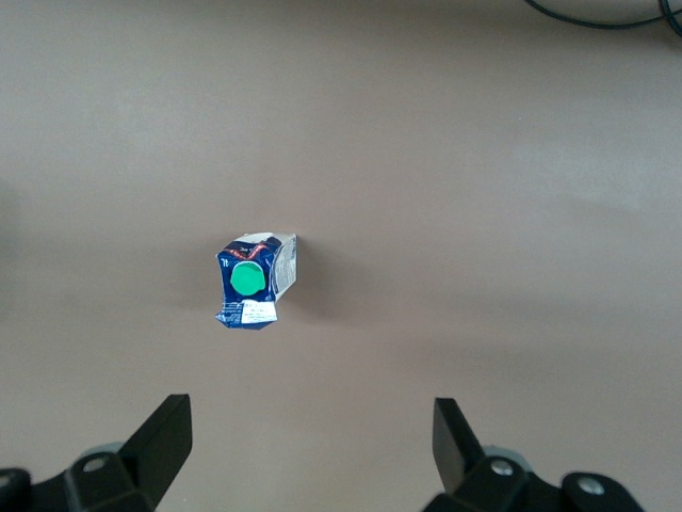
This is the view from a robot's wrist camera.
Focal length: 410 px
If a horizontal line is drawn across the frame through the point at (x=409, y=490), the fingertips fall above it.
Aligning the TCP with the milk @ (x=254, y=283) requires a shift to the left.
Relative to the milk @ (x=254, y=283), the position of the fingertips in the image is lower.
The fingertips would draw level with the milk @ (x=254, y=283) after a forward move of 24.2 cm.
